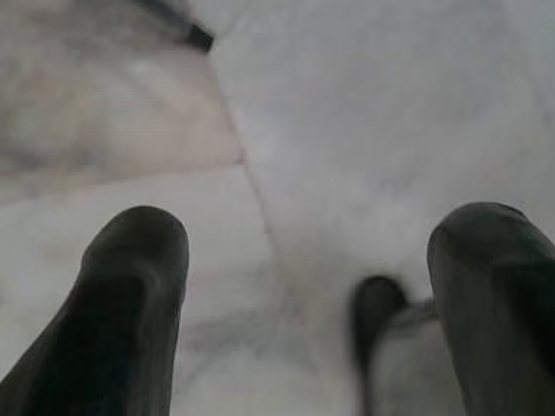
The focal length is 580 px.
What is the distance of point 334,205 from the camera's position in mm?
598

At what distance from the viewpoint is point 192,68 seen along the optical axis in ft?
1.97

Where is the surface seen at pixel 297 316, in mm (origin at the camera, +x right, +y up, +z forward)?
(21, -111, 589)

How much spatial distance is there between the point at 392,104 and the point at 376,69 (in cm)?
4.0

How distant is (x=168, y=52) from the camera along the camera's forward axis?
23.61 inches

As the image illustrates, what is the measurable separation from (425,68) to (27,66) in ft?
1.38

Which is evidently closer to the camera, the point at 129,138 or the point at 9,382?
the point at 9,382

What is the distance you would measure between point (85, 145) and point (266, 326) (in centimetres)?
26.6

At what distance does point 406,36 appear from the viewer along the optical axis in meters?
0.61

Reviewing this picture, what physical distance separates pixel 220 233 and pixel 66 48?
25.4cm

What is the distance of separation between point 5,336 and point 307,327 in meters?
0.31

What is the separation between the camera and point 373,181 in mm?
600

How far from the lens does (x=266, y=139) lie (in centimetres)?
60.0

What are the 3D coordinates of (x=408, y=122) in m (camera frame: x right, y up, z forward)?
(0.137, 0.090, 0.605)

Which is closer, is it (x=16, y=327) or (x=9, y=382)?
(x=9, y=382)

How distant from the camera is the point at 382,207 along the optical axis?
0.60 m

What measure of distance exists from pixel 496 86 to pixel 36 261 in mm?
516

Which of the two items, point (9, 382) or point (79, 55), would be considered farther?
point (79, 55)

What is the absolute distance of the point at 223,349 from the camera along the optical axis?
1.922 ft

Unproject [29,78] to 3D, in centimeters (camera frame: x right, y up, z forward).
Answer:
(-26.1, 13.7, 59.6)

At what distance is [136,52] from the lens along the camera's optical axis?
1.965 feet
